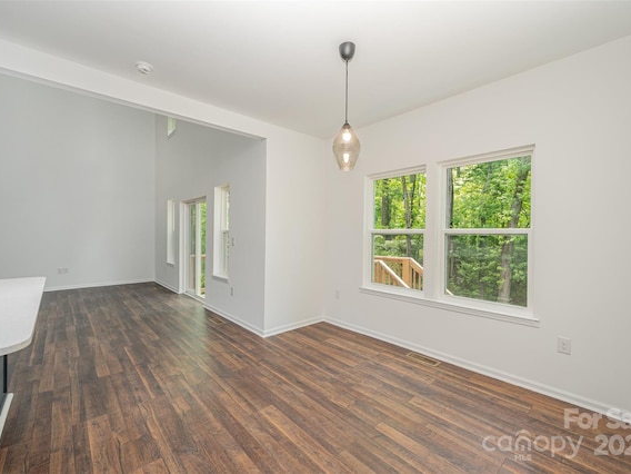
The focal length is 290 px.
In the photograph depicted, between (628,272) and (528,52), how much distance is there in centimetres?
175

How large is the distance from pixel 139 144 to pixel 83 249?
2.85 m

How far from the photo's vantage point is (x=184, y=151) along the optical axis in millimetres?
6123

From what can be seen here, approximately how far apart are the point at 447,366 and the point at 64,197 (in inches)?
319

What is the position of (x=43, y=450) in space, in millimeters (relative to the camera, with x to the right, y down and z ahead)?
(-1631, 1282, 1799)

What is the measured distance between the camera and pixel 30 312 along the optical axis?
1.53 metres

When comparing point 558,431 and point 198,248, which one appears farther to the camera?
point 198,248

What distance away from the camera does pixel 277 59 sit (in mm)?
2332

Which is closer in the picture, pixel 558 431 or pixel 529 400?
pixel 558 431

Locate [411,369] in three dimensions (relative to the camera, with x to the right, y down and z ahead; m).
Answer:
(0.93, 1.28, 2.77)

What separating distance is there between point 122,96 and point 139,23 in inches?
35.9

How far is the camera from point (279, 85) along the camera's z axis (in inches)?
108

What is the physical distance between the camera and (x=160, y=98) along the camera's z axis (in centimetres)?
288

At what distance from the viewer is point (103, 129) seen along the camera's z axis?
701cm

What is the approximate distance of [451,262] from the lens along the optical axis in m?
3.02

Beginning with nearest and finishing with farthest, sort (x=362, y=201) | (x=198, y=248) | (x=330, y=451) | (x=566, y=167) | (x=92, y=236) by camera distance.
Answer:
(x=330, y=451), (x=566, y=167), (x=362, y=201), (x=198, y=248), (x=92, y=236)

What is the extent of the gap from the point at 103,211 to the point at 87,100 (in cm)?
254

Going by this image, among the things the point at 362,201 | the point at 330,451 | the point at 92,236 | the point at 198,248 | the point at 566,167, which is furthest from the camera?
the point at 92,236

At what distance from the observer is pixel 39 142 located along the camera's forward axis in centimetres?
632

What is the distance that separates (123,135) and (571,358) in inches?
356

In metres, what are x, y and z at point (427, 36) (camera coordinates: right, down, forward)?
(0.78, -1.39, 2.00)

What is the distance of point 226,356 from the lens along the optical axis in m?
3.15

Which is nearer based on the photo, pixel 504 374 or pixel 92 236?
pixel 504 374
